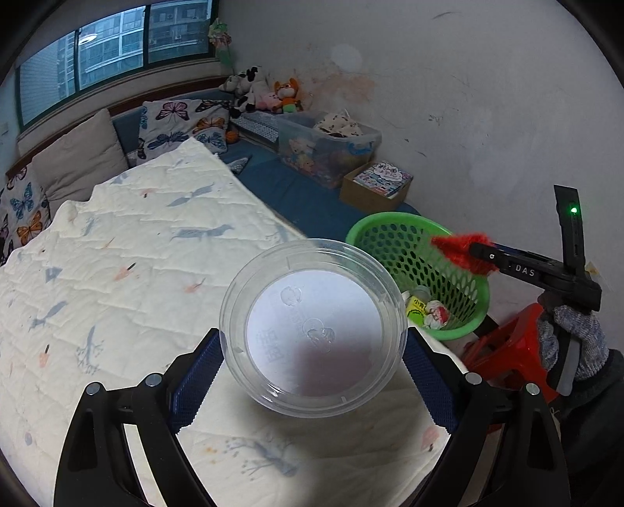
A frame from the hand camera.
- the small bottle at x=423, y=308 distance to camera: 44 cm
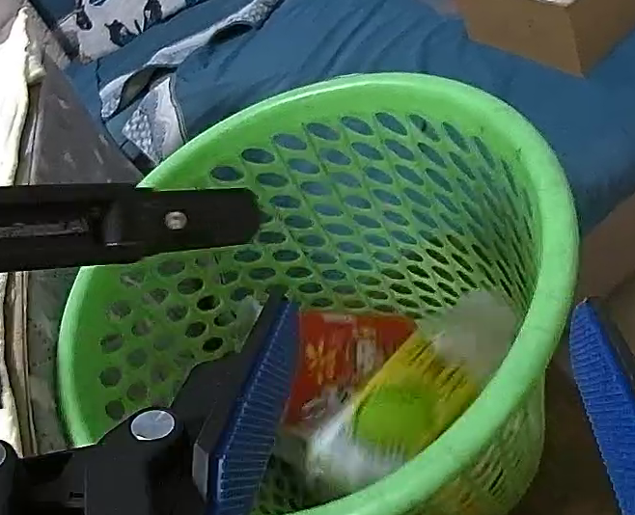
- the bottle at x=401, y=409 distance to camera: 34 cm
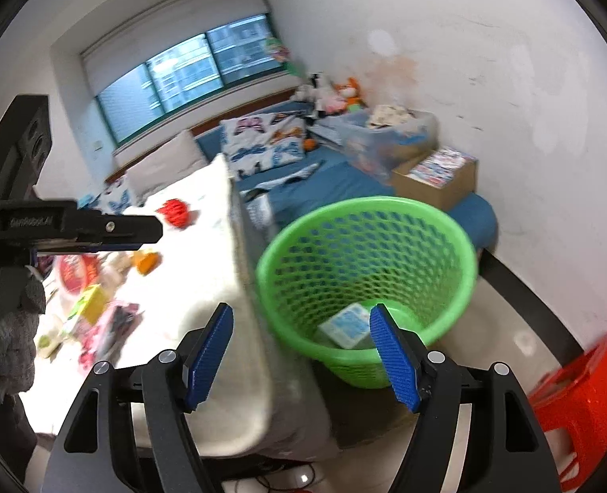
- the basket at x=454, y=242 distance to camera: 27 cm
